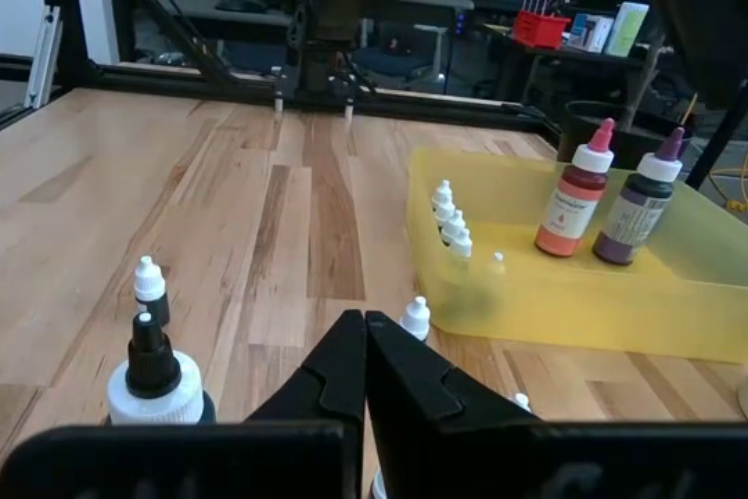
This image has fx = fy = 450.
Q1. Is the breadth of the small bottle near <576, 194> smaller than 2.4 centimetres? Answer yes or no.
A1. no

Q2. Do you think the yellow tray or the small bottle near <576, 194> is closer to the camera?
A2. the yellow tray

Q3. I want to know how far the small bottle near <576, 194> is from the yellow tray near <669, 305>.
A3. approximately 11.9 centimetres

Q4. How long is the small bottle near <576, 194> please?
A4. approximately 11.9 centimetres

